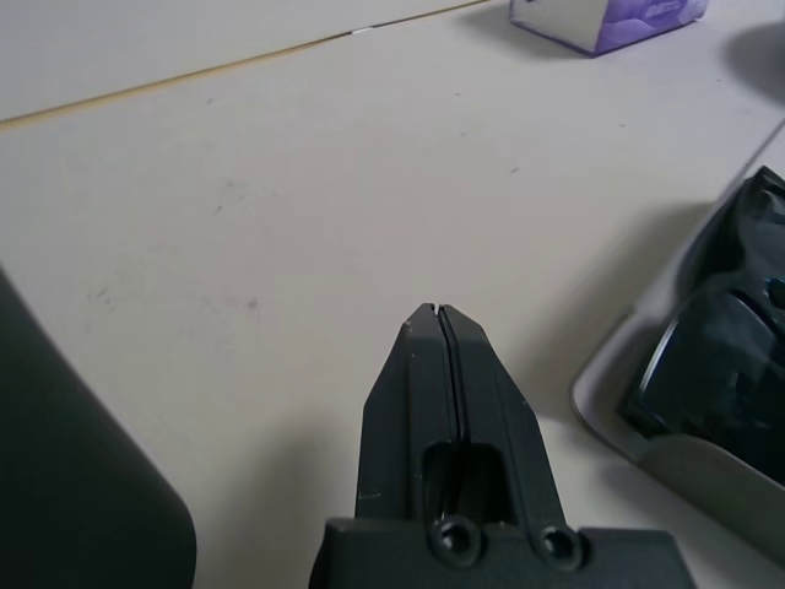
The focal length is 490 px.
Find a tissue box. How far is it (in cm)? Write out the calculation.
Position in the image: (595, 27)
Opposite edges: (521, 28), (678, 28)
Span in the image = 678 − 521 = 157 px
Actual span ≈ 11.7 cm
Depth = focal length × actual span ÷ span in the image = 490 × 11.7 ÷ 157 = 36.5 cm
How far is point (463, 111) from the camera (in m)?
0.300
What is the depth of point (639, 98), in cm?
30.2
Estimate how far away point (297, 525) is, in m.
0.139
